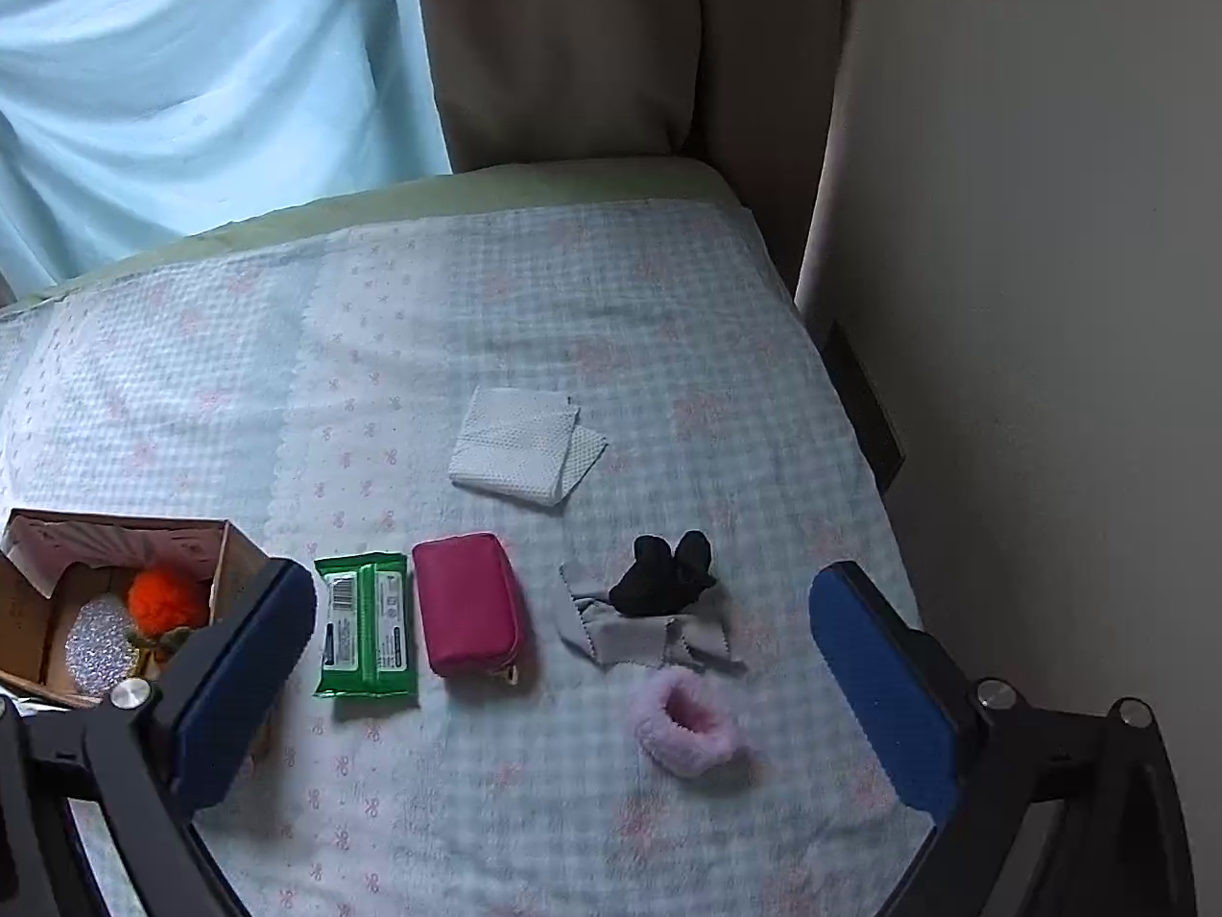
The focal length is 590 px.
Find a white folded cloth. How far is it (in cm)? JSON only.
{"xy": [524, 445], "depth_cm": 50.2}
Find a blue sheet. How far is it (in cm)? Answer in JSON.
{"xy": [172, 60], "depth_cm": 76.2}
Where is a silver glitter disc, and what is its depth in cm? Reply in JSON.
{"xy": [102, 648], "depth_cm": 39.1}
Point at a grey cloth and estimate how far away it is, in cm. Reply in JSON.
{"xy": [631, 640], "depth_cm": 38.6}
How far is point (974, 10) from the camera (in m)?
0.352
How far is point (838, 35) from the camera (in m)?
0.595
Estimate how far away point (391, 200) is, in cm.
78.8
